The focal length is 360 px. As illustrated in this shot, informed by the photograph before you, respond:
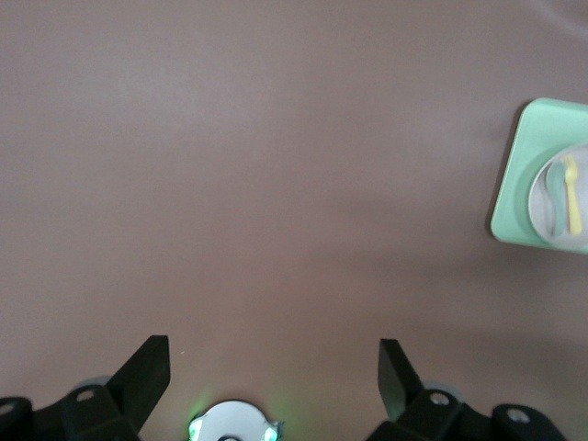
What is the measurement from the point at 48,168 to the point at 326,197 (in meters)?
0.514

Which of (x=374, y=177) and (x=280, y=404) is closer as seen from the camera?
(x=374, y=177)

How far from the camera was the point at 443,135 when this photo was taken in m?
0.654

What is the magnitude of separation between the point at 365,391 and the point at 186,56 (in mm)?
749

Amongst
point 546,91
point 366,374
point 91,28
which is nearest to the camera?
point 91,28

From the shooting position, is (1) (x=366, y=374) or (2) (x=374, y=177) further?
(1) (x=366, y=374)

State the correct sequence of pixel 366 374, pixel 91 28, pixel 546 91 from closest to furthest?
pixel 91 28 → pixel 546 91 → pixel 366 374

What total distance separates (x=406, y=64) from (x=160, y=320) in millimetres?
674

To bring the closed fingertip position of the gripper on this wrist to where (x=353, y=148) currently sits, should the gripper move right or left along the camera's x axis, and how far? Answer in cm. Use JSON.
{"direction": "right", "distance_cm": 11.4}

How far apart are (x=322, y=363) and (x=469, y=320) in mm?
319

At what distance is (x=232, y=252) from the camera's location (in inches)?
27.12

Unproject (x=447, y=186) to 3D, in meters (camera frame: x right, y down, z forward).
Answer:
(0.287, -0.073, 0.674)

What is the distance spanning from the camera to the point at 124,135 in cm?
63.7

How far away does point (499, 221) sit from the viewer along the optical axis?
2.249 ft

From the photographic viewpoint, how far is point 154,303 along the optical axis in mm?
707

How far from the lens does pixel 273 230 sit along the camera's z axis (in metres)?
0.682

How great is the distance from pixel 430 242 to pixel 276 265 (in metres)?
0.306

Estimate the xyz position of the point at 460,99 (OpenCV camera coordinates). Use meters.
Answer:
(0.297, -0.226, 0.641)

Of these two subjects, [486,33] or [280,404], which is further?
[280,404]

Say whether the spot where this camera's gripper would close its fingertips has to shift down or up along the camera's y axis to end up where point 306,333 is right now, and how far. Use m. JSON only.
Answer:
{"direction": "down", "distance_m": 0.163}

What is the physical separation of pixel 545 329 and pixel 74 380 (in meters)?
0.996

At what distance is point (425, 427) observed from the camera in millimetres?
89

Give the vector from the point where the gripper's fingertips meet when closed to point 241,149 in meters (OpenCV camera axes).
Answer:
(-0.091, -0.199, 0.484)

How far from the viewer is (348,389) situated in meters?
0.761

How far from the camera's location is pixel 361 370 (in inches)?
29.63

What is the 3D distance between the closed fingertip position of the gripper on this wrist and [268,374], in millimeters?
638

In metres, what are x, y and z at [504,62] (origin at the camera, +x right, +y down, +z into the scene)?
(0.371, -0.290, 0.630)
